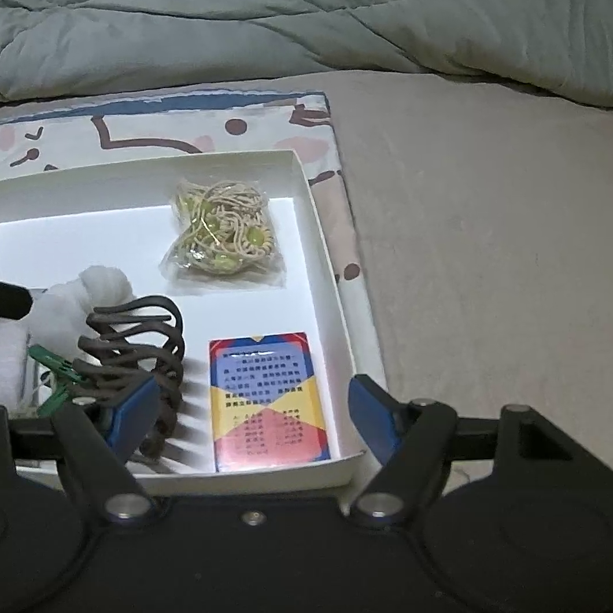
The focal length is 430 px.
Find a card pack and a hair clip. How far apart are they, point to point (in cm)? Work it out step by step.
Card pack: at (265, 400), depth ≈ 22.8 cm
Hair clip: at (164, 353), depth ≈ 21.9 cm
Difference across the image ≈ 5.9 cm
Depth difference = 22.8 − 21.9 = 0.9 cm
Total distance = √(difference across the image² + depth difference²) = √(5.9² + 0.9²) = 6.0 cm
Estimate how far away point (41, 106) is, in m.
0.626
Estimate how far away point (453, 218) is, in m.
0.378
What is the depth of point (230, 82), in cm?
62.1
